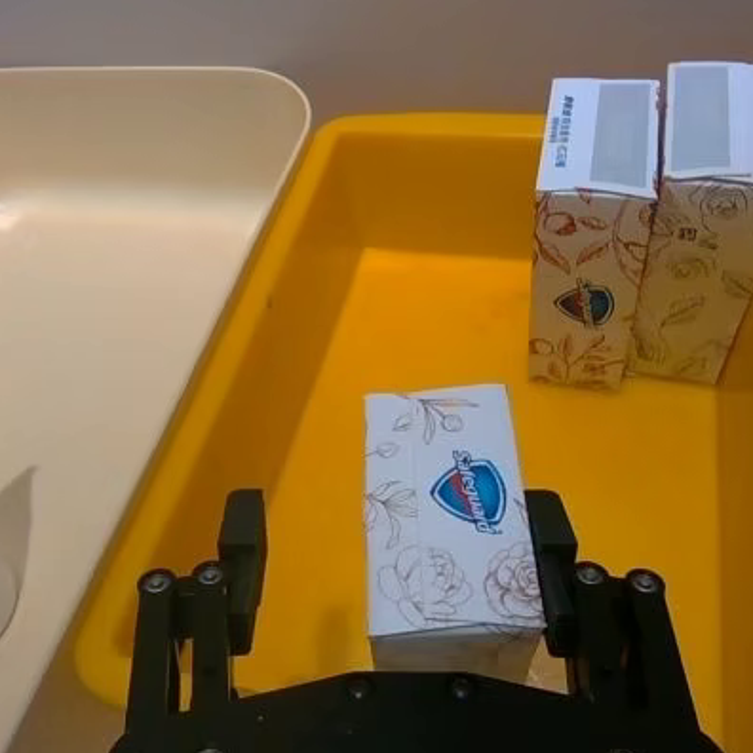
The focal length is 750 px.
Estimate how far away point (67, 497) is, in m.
0.309
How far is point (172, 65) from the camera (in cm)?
35.4
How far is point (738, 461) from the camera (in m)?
0.244
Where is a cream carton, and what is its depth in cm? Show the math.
Position in the image: (445, 521)
Edges: (365, 539), (526, 532)
Span in the image = sqrt((526 - 365)**2 + (539 - 532)**2) = 161 px
True span ~ 3.3 cm
Distance = focal length * true span / span in the image = 750 * 3.3 / 161 = 15.4 cm
